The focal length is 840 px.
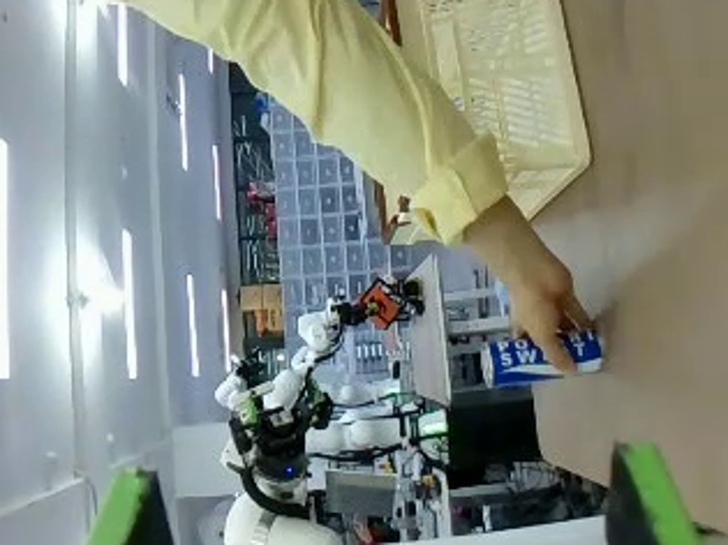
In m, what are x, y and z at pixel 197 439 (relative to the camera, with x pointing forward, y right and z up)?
(5.651, -1.144, -1.174)

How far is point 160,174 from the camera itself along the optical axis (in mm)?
5687

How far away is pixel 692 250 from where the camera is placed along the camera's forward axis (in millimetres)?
675

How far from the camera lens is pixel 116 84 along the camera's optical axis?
4.972 metres

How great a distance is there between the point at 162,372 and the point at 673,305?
5.203 meters

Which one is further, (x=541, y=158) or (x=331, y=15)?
(x=541, y=158)

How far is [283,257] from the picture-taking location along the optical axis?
22.966 ft

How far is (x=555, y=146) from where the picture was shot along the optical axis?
900mm

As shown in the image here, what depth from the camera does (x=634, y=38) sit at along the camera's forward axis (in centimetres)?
73.4

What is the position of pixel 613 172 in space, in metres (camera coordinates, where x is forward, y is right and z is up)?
(0.835, 0.259, 0.101)

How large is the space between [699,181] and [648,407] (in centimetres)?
25.7

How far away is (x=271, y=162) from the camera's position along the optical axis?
23.158 feet

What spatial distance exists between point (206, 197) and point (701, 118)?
6.243 m

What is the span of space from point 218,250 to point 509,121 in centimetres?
605.0

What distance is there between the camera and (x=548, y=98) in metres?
0.903

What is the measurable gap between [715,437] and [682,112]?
273mm

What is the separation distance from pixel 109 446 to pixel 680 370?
166.24 inches

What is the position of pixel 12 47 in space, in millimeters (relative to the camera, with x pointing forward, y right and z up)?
(3512, -1616, 1023)

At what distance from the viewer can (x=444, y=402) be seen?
3106 mm
